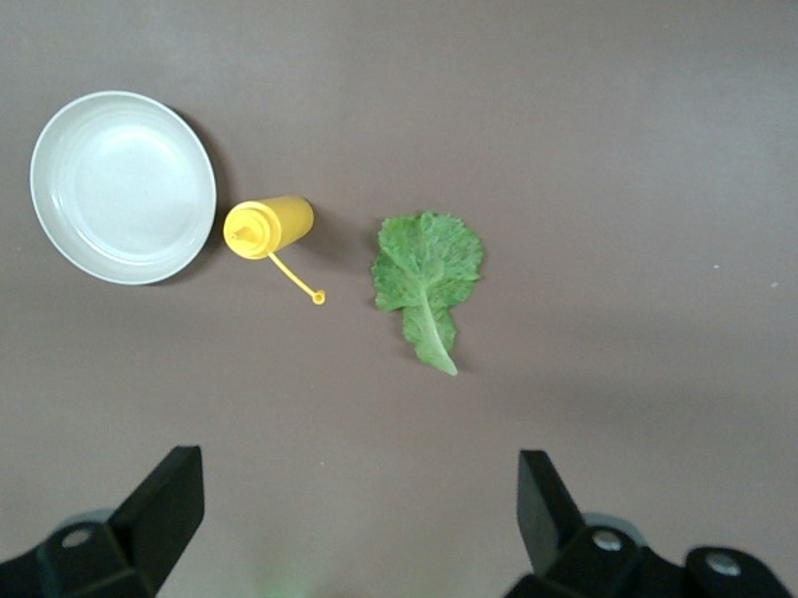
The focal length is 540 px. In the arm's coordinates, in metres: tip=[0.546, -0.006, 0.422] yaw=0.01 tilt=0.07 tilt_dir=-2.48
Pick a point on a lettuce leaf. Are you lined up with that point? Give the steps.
Lettuce leaf: pixel (430, 257)
Where the gripper would land: (408, 263)
Gap right in the picture ≈ 0.023 m
Gap up in the picture ≈ 0.005 m
Picture right, in the arm's axes = (cos(yaw), sin(yaw)) = (cos(0.01), sin(0.01)) = (1.000, 0.010)
Picture up, in the arm's axes = (-sin(yaw), cos(yaw)) = (-0.010, 1.000)
Move = gap right × picture right + gap up × picture up = 0.023 × (1.000, 0.010) + 0.005 × (-0.010, 1.000) = (0.023, 0.005) m
New position = tip + move = (0.546, -0.006) + (0.023, 0.005) = (0.569, -0.001) m
Distance to move = √(0.023² + 0.005²) = 0.024 m
Lined up (within 0.02 m)? 0.024 ≥ 0.02, so no
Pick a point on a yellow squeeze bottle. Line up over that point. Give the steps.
Yellow squeeze bottle: pixel (263, 225)
Where the gripper would land: (408, 263)
Gap right in the picture ≈ -0.114 m
Gap up in the picture ≈ 0.050 m
Picture right, in the arm's axes = (cos(yaw), sin(yaw)) = (cos(0.01), sin(0.01)) = (1.000, 0.010)
Picture up, in the arm's axes = (-sin(yaw), cos(yaw)) = (-0.010, 1.000)
Move = gap right × picture right + gap up × picture up = -0.114 × (1.000, 0.010) + 0.050 × (-0.010, 1.000) = (-0.115, 0.049) m
New position = tip + move = (0.546, -0.006) + (-0.115, 0.049) = (0.431, 0.043) m
Distance to move = √((-0.115)² + 0.049²) = 0.125 m
Lined up before the move (within 0.02 m)? 0.125 ≥ 0.02, so no
